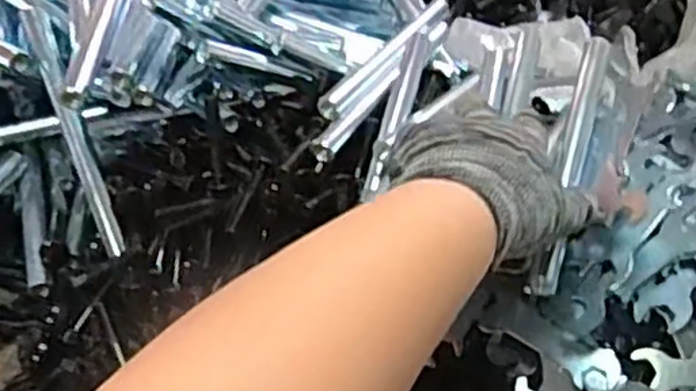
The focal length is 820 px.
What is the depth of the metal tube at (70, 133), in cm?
52.5
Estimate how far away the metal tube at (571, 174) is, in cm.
46.6
